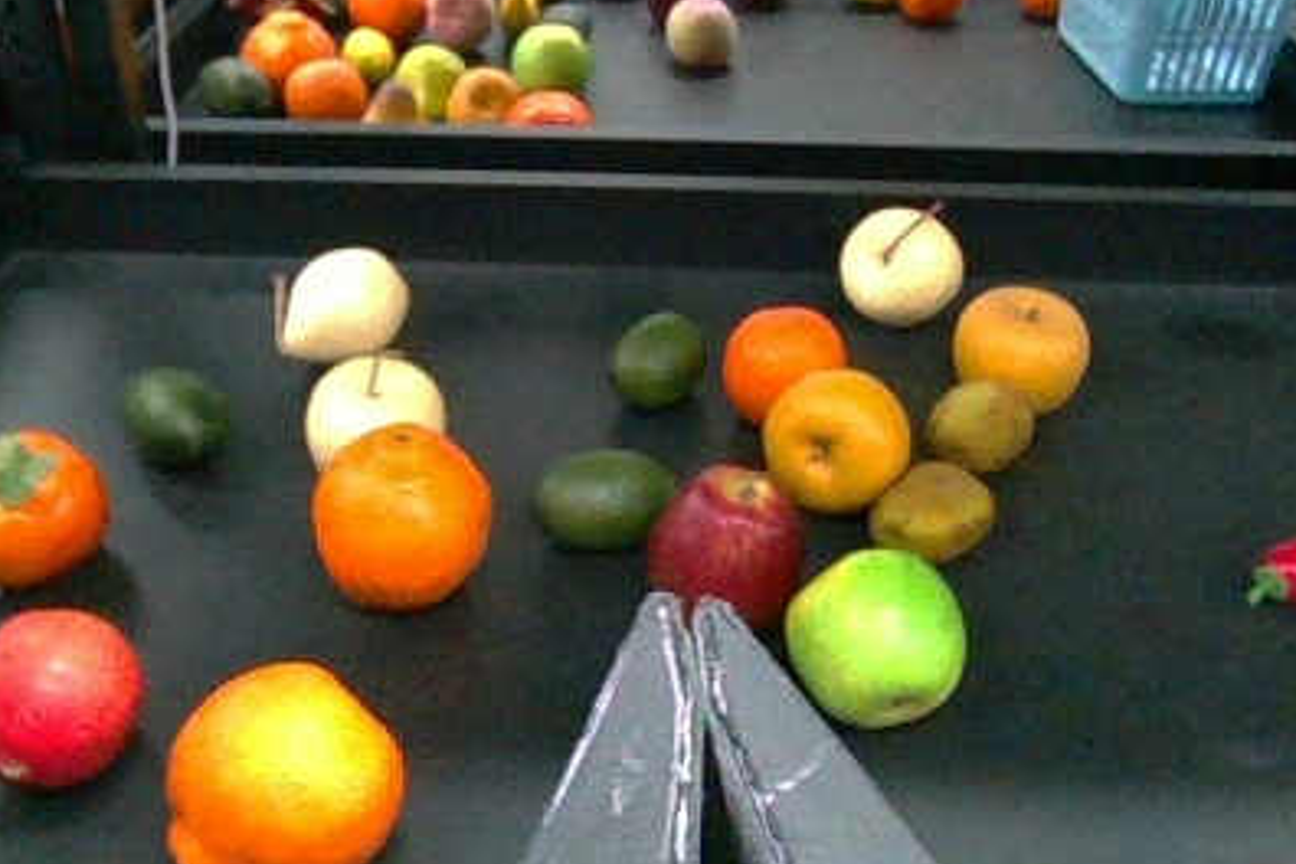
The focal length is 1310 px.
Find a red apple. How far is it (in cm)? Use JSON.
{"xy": [57, 685], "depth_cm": 57.7}
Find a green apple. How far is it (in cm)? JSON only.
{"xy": [878, 643], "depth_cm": 60.2}
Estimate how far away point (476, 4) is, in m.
1.517
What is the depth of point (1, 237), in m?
1.046
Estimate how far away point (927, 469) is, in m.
0.749
